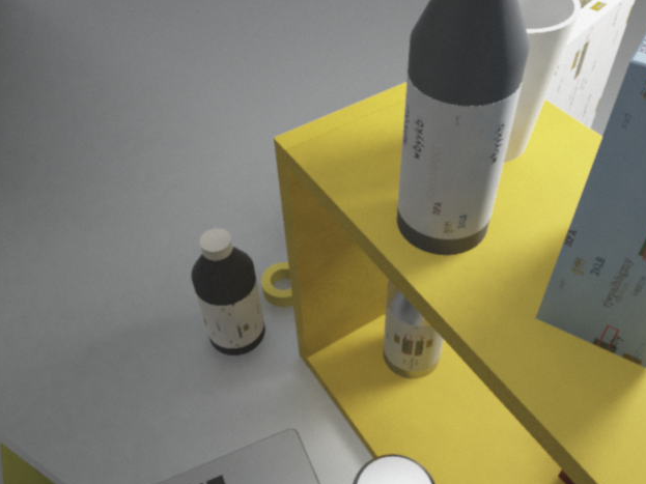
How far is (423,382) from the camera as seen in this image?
25.86 inches

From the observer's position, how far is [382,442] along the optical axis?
2.022ft

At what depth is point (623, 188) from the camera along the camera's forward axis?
27.4 centimetres

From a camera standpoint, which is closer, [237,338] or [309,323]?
[309,323]

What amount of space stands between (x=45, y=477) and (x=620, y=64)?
1.018m

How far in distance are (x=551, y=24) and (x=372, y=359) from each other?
0.388 meters

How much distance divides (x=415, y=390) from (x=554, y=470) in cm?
14.7

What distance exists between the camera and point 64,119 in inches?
39.57

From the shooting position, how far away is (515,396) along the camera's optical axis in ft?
1.084

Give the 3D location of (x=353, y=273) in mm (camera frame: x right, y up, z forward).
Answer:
(29, -30, 624)

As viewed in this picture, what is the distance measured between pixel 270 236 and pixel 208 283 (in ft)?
0.689

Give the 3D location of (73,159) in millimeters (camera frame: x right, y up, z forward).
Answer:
(-367, 122, 941)

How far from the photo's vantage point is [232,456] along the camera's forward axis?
24.33 inches

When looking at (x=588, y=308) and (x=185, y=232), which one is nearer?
(x=588, y=308)

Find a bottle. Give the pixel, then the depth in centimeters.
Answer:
(228, 294), 62.7 centimeters

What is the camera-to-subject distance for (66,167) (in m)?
0.929

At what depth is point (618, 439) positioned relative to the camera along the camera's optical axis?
0.313 meters
